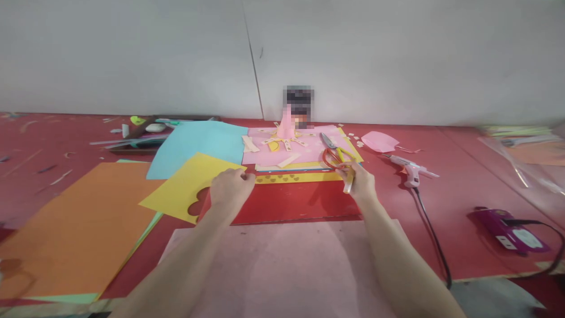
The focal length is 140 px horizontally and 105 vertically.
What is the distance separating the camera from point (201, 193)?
34.5cm

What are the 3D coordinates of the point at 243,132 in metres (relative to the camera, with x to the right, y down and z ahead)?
(-0.128, -0.121, 0.498)

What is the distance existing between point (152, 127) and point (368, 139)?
712 mm

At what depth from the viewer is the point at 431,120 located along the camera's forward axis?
1.755ft

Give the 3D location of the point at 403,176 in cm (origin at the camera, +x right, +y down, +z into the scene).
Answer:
(34.6, 6.7, 37.0)

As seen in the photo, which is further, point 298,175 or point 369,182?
point 298,175

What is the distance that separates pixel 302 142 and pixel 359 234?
344 millimetres

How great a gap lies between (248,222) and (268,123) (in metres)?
0.428

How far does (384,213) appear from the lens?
248mm

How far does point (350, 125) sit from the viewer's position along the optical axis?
544 mm

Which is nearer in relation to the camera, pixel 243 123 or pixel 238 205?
pixel 238 205

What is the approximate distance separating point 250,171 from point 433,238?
447mm

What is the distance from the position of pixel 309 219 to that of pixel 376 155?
12.95 inches

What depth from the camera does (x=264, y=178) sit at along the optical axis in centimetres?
35.1

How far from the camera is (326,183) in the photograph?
0.349 metres

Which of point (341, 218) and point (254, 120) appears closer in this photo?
point (341, 218)

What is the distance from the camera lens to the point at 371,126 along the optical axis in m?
0.546

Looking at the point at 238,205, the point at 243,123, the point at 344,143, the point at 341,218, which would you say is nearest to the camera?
the point at 238,205

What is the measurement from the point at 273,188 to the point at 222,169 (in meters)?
0.148

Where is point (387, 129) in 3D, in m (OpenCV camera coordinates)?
(0.427, -0.157, 0.529)

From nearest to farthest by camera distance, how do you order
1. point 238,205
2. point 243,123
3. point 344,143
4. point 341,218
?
point 238,205 → point 341,218 → point 344,143 → point 243,123

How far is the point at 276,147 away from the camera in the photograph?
1.454 ft

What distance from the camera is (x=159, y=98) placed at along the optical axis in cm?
51.8
